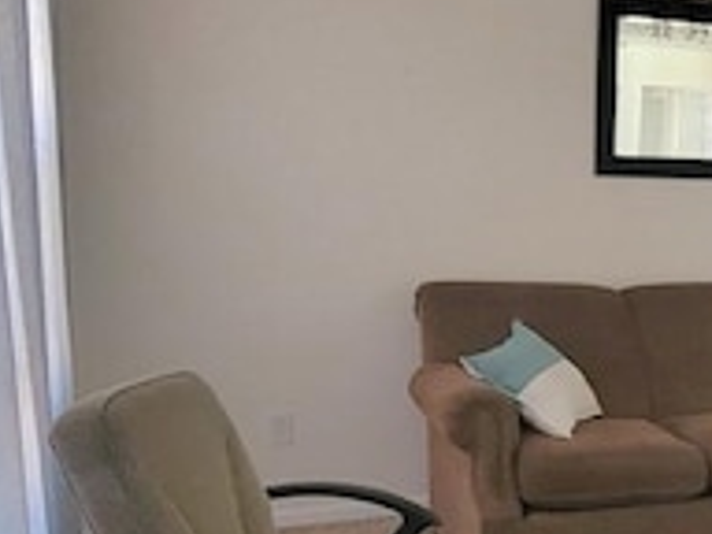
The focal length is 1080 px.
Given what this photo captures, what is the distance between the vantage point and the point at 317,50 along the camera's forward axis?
399cm

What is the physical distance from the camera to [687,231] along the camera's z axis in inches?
172

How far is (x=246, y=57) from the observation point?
395 centimetres

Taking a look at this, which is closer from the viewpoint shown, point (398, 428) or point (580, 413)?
point (580, 413)

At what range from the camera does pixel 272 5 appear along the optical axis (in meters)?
3.96

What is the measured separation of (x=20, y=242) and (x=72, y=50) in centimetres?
168

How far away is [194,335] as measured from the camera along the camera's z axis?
13.1 feet

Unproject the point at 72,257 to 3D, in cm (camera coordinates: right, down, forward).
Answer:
(-92, -3, 389)

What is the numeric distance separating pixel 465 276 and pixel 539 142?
1.97 ft

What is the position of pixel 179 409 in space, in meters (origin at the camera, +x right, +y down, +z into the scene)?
(-0.34, 0.29, 2.27)

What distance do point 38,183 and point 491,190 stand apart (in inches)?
73.1

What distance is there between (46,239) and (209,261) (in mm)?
1094

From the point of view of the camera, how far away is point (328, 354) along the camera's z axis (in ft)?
13.4

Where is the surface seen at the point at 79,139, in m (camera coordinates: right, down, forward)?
(-0.89, -0.42, 3.87)

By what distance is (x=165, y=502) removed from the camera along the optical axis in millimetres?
2030

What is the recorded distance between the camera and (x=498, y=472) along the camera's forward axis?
3.23 metres

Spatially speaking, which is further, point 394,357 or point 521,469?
point 394,357

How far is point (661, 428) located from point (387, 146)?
145 centimetres

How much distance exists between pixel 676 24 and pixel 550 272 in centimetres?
113

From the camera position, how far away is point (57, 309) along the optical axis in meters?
2.98
